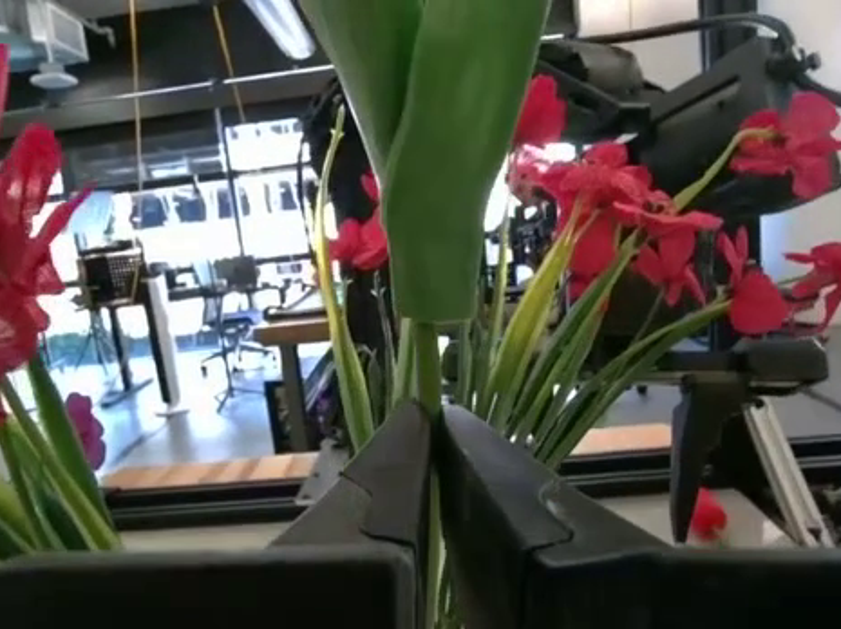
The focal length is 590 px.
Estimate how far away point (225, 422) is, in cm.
359.5
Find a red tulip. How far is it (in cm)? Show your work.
Pixel: (793, 150)
Edges: (745, 119), (831, 154)
Size in the image = sqrt((831 - 745)**2 + (154 - 119)**2) = 93 px
Real size ~ 3.8 cm
Distance from the camera = focal length * real size / size in the image = 590 * 3.8 / 93 = 24.1 cm
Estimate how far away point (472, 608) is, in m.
0.079
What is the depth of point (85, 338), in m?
4.111
